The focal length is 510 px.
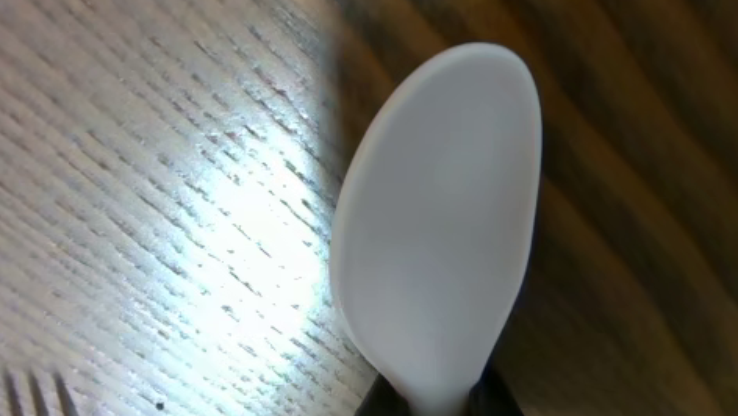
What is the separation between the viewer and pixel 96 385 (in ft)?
0.350

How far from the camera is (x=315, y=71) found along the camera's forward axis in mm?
75

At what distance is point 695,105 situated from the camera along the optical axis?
69mm

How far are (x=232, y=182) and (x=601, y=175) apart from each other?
0.058 m

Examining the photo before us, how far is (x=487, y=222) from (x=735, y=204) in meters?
0.040

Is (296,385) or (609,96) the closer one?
(609,96)

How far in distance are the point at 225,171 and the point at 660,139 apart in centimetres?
6.7

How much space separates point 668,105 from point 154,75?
75 millimetres

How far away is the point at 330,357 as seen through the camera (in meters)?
0.096

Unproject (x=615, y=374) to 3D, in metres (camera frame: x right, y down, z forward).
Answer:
(0.047, 0.032, 0.091)

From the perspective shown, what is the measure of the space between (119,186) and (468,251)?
0.188ft

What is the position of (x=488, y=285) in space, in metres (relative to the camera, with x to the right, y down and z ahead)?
(0.020, 0.013, 0.081)

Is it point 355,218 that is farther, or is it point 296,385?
point 296,385

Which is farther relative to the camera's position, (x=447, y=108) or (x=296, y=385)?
(x=296, y=385)

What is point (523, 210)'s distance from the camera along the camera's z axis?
0.076 m

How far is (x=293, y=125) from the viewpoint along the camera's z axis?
7.8 cm

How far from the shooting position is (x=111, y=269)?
9.4 centimetres

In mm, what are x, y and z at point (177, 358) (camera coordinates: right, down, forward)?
(-36, 29, 101)

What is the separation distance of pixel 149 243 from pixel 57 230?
16 millimetres

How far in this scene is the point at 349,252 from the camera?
7.9 cm

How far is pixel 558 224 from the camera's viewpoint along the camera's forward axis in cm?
7.9
